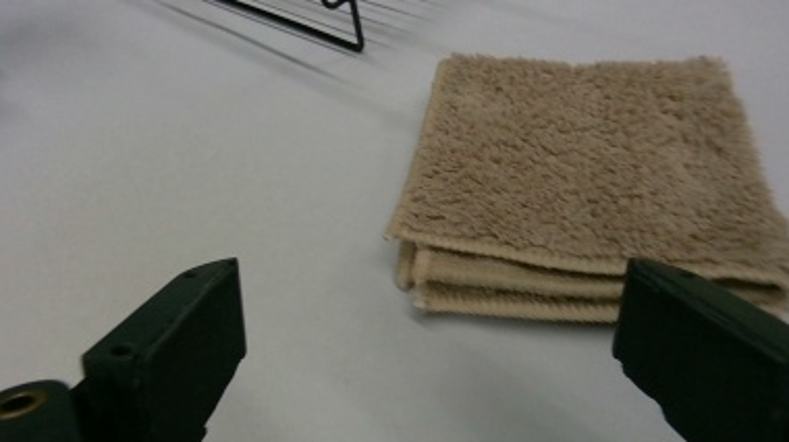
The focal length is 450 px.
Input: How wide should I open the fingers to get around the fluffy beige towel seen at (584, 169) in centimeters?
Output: 12.5 centimeters
